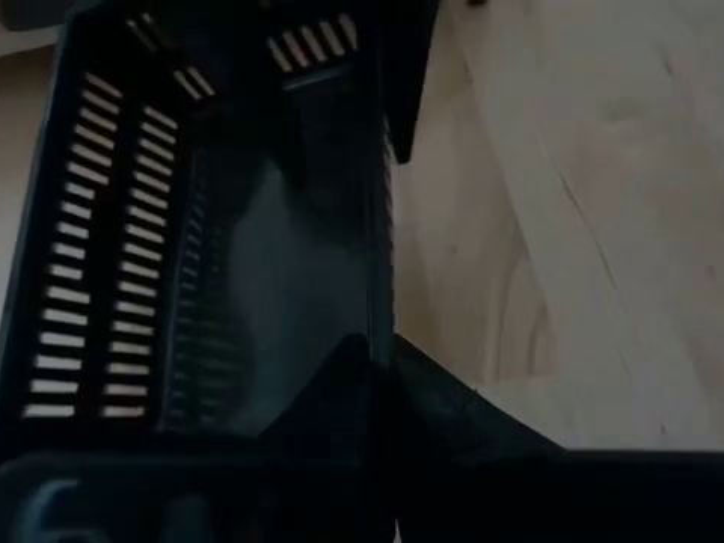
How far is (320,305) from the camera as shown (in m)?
0.16

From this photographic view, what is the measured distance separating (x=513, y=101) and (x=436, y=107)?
0.04 meters

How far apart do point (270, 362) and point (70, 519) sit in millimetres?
127

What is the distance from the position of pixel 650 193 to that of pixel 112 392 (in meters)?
0.24

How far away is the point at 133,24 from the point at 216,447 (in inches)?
5.78

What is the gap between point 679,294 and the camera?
0.21 metres

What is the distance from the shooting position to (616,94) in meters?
0.26

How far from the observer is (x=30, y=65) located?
0.33 m

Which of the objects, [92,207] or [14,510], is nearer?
[14,510]

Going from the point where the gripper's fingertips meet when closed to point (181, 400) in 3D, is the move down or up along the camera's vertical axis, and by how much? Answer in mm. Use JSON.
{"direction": "down", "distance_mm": 23}

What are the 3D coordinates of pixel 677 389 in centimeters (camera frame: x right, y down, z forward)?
(12.0, 4.5, 19.2)

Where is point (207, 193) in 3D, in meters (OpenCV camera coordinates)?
(-0.059, -0.029, 0.182)

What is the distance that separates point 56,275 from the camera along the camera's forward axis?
0.14 metres

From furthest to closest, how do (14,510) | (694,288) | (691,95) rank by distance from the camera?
1. (691,95)
2. (694,288)
3. (14,510)

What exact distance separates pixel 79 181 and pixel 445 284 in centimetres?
15.0

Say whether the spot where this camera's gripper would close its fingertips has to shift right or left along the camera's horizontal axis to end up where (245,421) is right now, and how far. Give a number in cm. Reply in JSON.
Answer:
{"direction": "left", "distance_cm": 4.2}

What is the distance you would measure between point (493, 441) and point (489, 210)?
18.5cm

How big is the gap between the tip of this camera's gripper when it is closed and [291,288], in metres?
0.06

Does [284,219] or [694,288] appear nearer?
[284,219]

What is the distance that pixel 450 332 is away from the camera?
0.694 feet

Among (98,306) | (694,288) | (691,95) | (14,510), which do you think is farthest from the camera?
(691,95)

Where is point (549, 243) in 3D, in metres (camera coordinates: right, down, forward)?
(0.084, -0.012, 0.224)

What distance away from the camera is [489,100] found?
0.27 m

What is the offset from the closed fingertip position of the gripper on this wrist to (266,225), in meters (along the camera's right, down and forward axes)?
(-0.038, -0.037, 0.063)

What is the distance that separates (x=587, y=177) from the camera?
237mm

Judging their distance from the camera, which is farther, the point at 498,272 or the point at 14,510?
the point at 498,272

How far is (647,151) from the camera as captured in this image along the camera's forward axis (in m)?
0.24
